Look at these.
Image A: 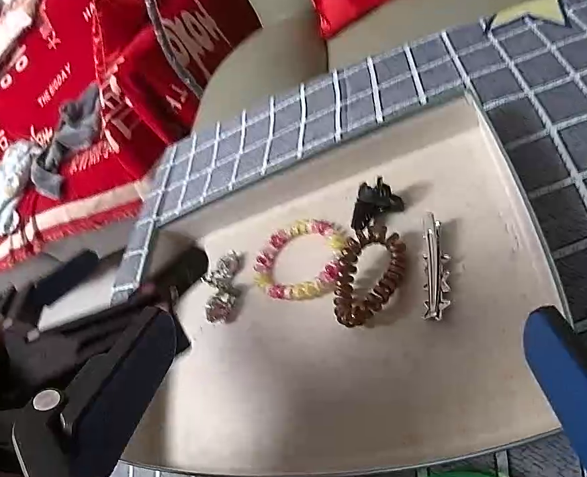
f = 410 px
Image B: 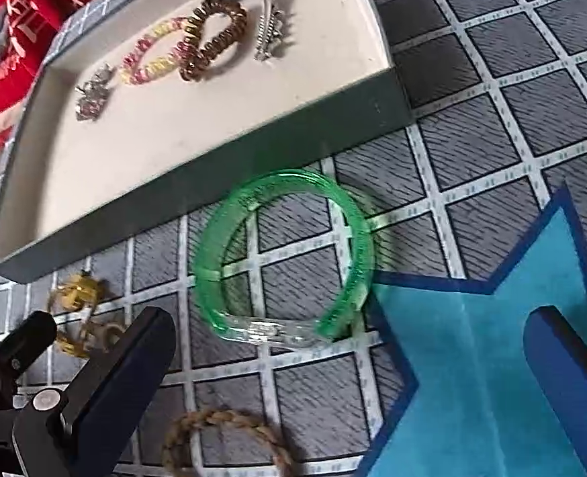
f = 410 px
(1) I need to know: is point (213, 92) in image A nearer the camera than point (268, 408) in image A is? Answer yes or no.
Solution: No.
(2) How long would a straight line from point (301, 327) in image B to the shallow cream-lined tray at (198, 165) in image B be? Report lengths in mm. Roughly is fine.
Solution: 77 mm.
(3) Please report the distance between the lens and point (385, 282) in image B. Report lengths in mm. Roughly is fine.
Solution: 146 mm.
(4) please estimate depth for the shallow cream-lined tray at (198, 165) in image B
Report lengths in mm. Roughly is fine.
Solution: 167 mm.
